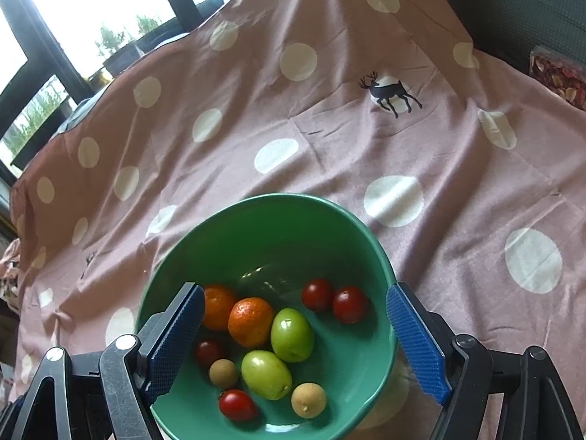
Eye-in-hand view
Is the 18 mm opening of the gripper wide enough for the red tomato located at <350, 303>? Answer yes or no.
No
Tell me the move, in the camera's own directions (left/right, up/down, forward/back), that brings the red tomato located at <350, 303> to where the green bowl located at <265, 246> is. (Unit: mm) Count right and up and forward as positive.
-70, 38, 53
